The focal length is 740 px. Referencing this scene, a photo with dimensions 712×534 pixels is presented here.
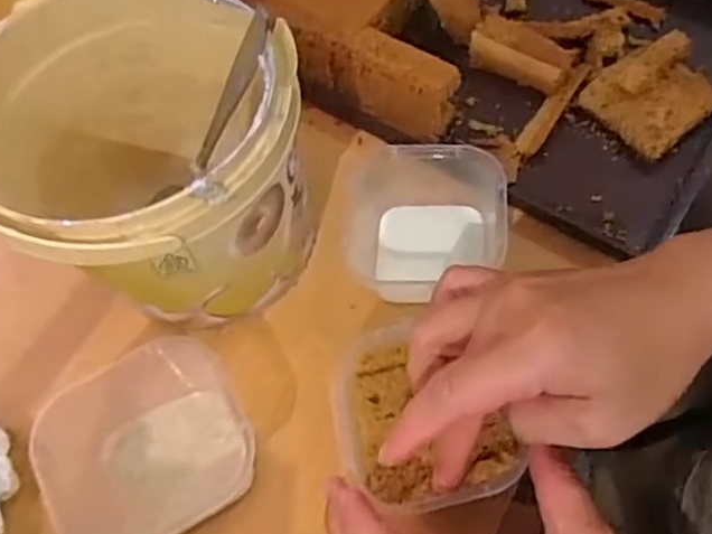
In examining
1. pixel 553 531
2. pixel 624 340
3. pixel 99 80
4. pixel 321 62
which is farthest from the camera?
pixel 321 62

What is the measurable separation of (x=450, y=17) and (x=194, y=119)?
0.506 feet

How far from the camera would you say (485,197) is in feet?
1.313

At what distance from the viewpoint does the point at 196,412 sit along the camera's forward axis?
37.2cm

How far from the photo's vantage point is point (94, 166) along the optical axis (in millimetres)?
402

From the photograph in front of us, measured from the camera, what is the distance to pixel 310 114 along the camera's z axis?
17.53 inches

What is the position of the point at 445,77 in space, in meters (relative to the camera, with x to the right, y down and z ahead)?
(0.049, -0.101, 0.390)

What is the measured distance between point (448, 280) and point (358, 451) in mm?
80

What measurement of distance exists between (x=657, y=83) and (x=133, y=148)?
0.947 feet

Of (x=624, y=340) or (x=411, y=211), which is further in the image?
(x=411, y=211)

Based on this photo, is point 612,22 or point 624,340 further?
point 612,22

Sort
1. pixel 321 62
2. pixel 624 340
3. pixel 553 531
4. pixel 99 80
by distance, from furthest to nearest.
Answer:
1. pixel 321 62
2. pixel 99 80
3. pixel 553 531
4. pixel 624 340

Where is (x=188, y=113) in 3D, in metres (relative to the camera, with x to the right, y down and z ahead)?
(-0.083, -0.080, 0.406)

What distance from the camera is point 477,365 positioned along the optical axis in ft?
0.832

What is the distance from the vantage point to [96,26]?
0.351 m

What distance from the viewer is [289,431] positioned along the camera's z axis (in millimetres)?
369

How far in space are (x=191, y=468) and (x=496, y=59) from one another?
269 millimetres

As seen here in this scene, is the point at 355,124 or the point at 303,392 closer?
the point at 303,392

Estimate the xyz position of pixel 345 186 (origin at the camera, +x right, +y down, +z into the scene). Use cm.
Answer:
(-0.3, -4.6, 42.3)

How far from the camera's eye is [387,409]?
12.72 inches

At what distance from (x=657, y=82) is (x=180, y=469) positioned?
317 mm

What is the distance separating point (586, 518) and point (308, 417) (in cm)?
14.6

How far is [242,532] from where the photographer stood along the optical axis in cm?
35.0
